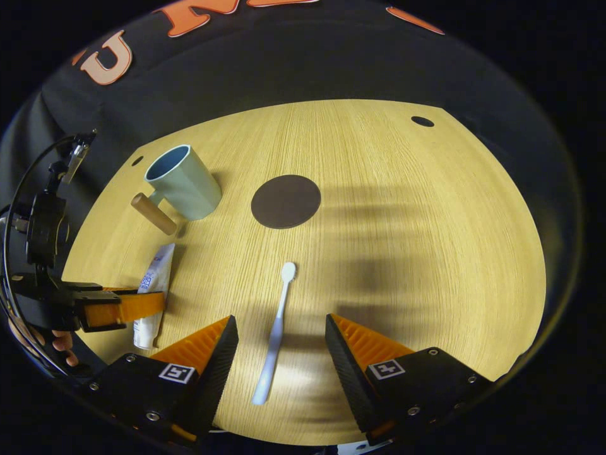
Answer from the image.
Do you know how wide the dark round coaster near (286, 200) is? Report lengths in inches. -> 3.3 inches.
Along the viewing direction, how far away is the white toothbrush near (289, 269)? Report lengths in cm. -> 18.2 centimetres.
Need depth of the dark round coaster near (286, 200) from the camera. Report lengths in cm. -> 23.8 centimetres.
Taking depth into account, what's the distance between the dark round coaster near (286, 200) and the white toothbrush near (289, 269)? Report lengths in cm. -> 9.9 centimetres.
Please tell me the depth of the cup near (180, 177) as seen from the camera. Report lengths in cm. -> 20.2 centimetres.
